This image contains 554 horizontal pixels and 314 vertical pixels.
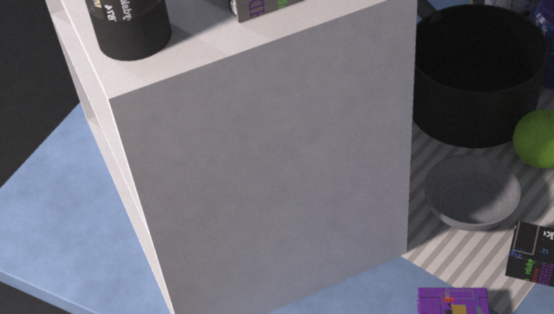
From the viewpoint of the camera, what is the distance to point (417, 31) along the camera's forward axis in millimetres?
1105

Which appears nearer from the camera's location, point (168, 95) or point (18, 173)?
point (168, 95)

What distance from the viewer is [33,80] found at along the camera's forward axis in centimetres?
259.8

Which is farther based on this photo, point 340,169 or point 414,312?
point 414,312

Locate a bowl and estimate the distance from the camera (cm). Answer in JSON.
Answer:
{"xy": [472, 191], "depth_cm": 102.7}

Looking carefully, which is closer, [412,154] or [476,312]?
[476,312]

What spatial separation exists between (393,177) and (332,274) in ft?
0.46

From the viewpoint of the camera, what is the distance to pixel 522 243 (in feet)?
3.05

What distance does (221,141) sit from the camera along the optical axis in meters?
0.74

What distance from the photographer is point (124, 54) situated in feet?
2.23

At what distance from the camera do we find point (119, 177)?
108.2cm

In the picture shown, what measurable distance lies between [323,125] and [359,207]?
0.14 metres

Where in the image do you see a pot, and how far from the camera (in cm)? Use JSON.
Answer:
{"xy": [475, 65], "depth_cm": 117.7}

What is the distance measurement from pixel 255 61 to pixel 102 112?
271 millimetres

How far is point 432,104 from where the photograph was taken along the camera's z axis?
3.467 ft

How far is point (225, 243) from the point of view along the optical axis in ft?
2.72

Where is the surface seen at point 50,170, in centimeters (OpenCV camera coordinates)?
(-29.1, 1.7, 111.5)

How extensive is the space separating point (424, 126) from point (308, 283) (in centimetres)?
28.2

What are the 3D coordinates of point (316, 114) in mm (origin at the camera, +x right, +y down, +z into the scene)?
(35, -38, 763)
